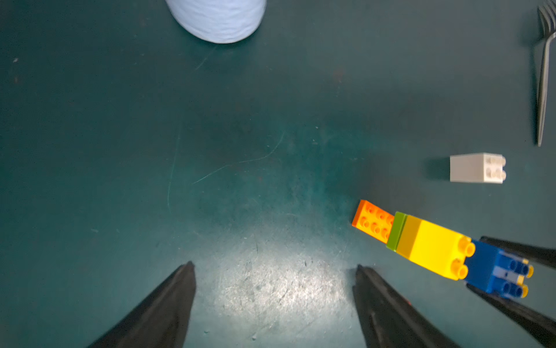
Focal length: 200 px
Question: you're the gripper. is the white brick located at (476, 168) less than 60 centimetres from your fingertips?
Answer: yes

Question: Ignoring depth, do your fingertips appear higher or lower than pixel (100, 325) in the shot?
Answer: higher

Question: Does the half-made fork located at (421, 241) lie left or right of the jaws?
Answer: right

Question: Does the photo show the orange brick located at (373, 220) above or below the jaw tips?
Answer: above

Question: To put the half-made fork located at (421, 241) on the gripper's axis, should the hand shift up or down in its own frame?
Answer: down

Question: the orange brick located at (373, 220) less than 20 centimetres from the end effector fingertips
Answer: yes

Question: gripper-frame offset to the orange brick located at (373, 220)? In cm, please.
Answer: 11.3 right, 6.2 down and 11.3 forward

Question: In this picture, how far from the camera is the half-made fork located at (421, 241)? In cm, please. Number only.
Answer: 14.4

